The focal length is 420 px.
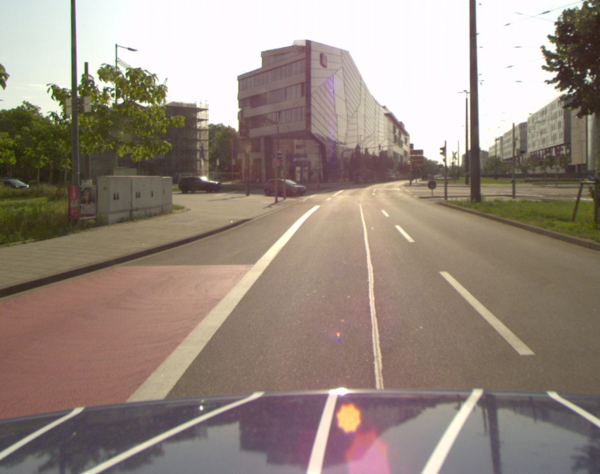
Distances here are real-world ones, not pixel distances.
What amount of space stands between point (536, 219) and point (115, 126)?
1650 centimetres

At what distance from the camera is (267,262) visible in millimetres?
8545

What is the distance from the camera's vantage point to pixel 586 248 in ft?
25.0

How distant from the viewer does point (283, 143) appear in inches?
2982

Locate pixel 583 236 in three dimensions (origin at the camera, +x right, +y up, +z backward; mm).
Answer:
(6268, 9, -8932)

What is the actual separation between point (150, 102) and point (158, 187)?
443cm

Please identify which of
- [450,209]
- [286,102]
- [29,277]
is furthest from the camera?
[286,102]

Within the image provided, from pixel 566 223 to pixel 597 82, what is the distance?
4.30 m

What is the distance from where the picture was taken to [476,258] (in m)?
7.81

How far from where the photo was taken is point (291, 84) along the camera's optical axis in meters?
65.4

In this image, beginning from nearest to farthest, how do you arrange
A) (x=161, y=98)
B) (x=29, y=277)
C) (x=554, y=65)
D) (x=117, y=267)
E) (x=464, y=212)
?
(x=29, y=277)
(x=117, y=267)
(x=554, y=65)
(x=464, y=212)
(x=161, y=98)

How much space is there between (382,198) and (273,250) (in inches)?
791

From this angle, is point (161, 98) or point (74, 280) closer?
point (74, 280)

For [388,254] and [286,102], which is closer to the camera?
[388,254]

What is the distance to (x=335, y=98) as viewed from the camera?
7420 cm

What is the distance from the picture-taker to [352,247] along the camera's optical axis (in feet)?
32.4

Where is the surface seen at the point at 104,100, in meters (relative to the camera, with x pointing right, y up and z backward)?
(-7.68, 5.48, -17.03)

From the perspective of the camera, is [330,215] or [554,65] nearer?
[554,65]

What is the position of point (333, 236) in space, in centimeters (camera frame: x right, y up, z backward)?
(96, 6, -1162)

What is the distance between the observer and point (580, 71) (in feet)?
28.4

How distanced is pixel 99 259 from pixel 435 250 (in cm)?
670

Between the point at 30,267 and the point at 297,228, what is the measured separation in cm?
721

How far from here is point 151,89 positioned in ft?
53.8
